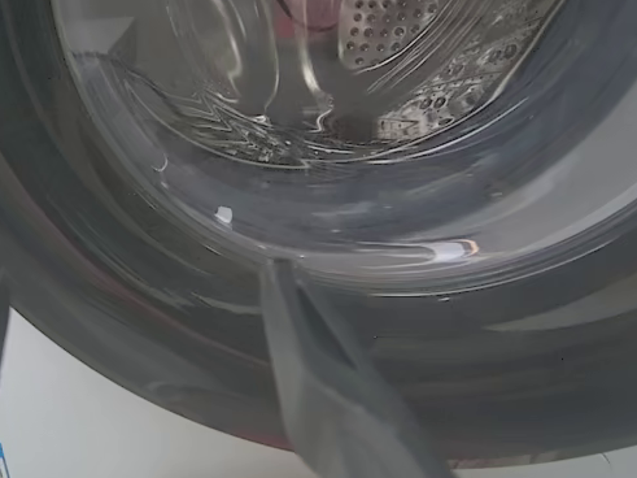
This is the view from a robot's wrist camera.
Give me the depth of the spot at [110, 468].
a: 32.3 inches
b: 18.7 inches
Answer: b
Give me the depth of the spot at [118, 60].
a: 13.1 inches
b: 8.3 inches
Answer: a
Give me the depth of the spot at [125, 134].
a: 8.6 inches
b: 21.5 inches
c: 13.6 inches
Answer: c
Give me the depth of the spot at [104, 18].
a: 12.6 inches
b: 19.5 inches
c: 8.1 inches
Answer: a
Give me the depth of the spot at [75, 204].
a: 5.9 inches
b: 12.5 inches
Answer: b
Give me the depth of the spot at [35, 205].
a: 5.9 inches
b: 24.4 inches
c: 12.0 inches
d: 2.9 inches
Answer: c
Calculate the distance from the spot at [75, 204] to the spot at [110, 468].
a: 4.6 inches
b: 10.1 inches
Answer: b
Along the viewing direction, how far away is the spot at [213, 456]?
a: 19.0 inches
b: 31.4 inches
c: 51.9 inches
d: 85.8 inches
Answer: a
